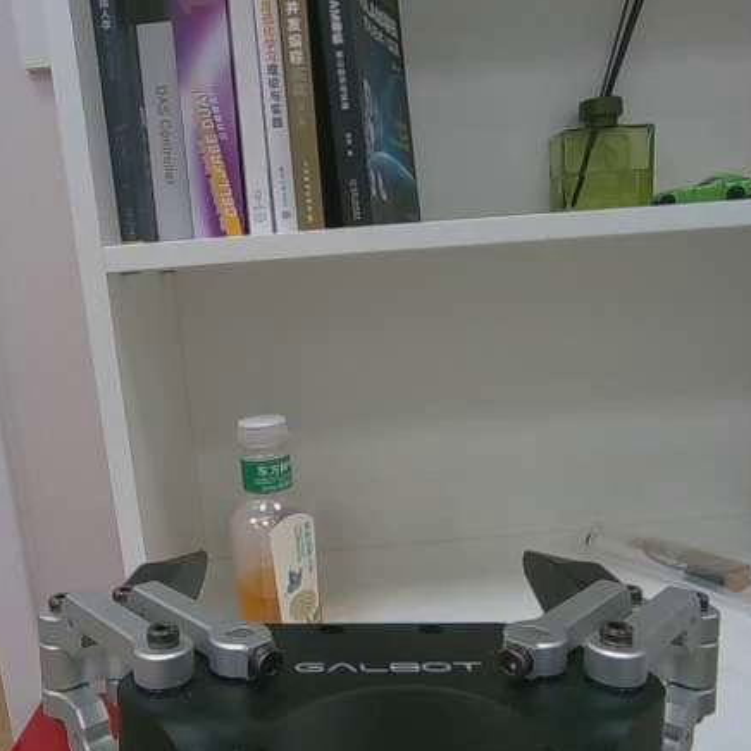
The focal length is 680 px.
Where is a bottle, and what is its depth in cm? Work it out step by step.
Position in the image: (602, 159)
Opposite edges: (552, 153), (653, 153)
Apparent size = 653 − 552 = 101 px
True size ≈ 9.7 cm
Distance from the camera = focal length × true size / apparent size = 680 × 9.7 / 101 = 65.3 cm
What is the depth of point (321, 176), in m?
0.527
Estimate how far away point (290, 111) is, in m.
0.500
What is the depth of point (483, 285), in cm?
72.1
